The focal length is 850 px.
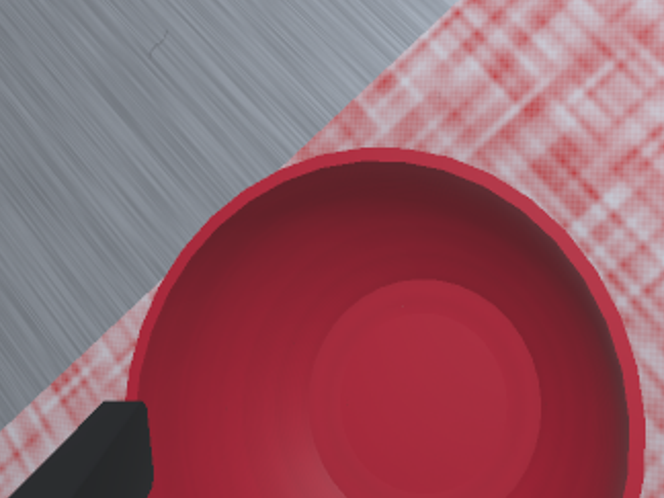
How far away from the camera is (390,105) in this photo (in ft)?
0.76

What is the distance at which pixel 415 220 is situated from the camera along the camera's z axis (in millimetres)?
207

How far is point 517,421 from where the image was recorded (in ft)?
0.68

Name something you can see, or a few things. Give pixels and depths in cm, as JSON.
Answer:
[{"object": "bowl", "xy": [386, 419], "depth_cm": 22.1}]

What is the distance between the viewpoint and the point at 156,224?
10.19 inches

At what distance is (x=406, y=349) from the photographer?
0.22 meters

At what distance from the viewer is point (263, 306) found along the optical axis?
22.2 cm

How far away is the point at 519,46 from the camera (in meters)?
0.22

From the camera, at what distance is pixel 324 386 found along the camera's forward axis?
0.23 metres
